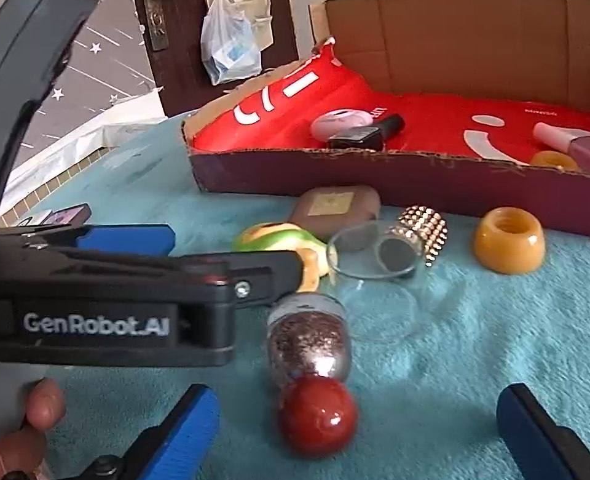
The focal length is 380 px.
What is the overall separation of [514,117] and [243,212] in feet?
0.916

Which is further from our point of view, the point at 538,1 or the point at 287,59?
the point at 287,59

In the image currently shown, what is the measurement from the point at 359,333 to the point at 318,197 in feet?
0.303

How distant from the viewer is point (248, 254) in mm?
125

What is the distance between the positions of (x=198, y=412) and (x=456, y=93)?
420mm

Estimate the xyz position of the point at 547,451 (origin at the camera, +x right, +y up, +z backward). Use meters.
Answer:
(0.058, -0.049, -0.063)

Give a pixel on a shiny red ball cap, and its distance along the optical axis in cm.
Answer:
[315, 381], 11.0 cm

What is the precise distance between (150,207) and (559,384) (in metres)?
0.324

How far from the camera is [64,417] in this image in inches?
5.68

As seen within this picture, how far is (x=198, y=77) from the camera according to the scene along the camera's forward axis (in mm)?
1072

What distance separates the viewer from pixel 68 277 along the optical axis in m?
0.073

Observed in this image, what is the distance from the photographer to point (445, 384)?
11.8 cm

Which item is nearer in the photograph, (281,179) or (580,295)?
(580,295)

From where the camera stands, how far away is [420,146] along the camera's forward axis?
281 mm

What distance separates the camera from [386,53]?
40.7 centimetres

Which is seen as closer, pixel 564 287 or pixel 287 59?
pixel 564 287

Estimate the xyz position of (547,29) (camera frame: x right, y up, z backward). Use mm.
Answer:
(247, 232, -283)

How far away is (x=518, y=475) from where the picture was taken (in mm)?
82
